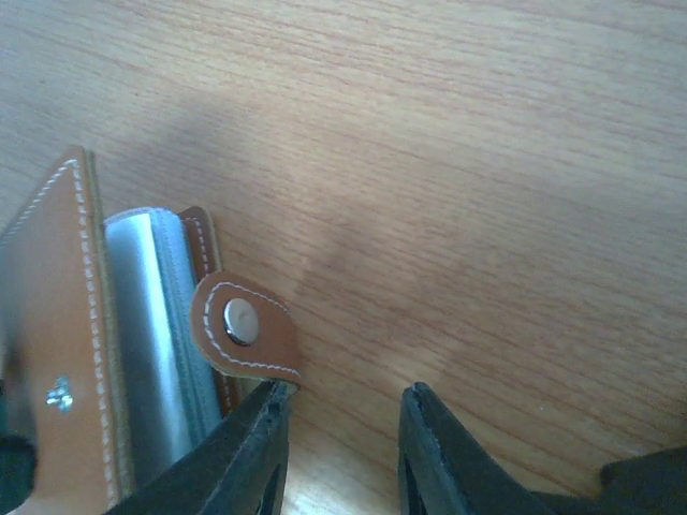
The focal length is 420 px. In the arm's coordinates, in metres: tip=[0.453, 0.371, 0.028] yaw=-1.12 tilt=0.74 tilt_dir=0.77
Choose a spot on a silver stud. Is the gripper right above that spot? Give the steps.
Silver stud: at (244, 319)
Where the gripper would land: (363, 392)
Offset right in the image ≈ -0.017 m
Offset up in the image ≈ 0.017 m
Image right, in the arm's axes = (cos(yaw), sin(yaw)) = (cos(-1.12), sin(-1.12)) = (0.436, -0.900)
Image up, in the arm's axes = (-sin(yaw), cos(yaw)) = (0.900, 0.436)
Move = offset right × image right + offset up × image up = -0.017 × (0.436, -0.900) + 0.017 × (0.900, 0.436) = (0.008, 0.023) m
Target = tip + move = (0.453, 0.371) + (0.008, 0.023) = (0.461, 0.394) m
Distance to move = √(0.008² + 0.023²) = 0.024 m
Lined up (within 0.02 m)? 0.024 ≥ 0.02, so no
